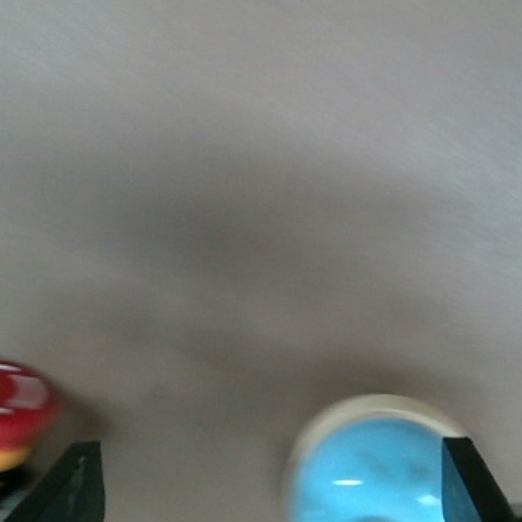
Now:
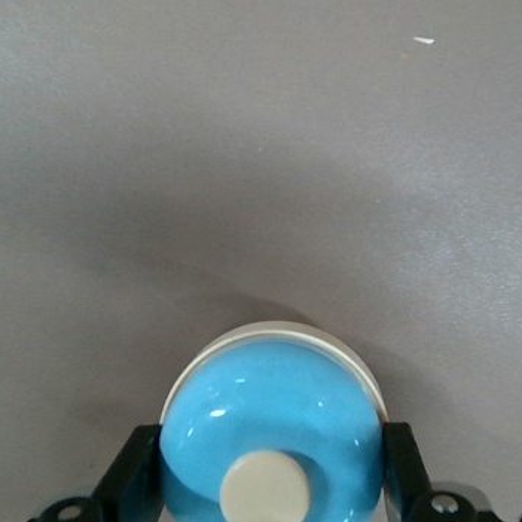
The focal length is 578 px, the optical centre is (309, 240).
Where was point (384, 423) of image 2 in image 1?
on the gripper
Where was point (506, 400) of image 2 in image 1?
out of view
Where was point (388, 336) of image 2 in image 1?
out of view
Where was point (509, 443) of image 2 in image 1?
out of view
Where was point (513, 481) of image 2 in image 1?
out of view
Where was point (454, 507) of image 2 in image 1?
on the gripper
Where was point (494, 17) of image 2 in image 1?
out of view
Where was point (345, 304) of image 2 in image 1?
out of view
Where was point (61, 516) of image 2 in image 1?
on the gripper
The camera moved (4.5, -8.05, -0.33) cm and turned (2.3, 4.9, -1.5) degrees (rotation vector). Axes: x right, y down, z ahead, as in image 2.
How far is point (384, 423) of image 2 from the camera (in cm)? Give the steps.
Match in image 1: it moves with the camera, so can't triangulate
Depth: about 15.3 cm
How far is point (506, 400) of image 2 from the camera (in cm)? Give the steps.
Match in image 1: out of view, so can't triangulate
Depth: about 18.5 cm
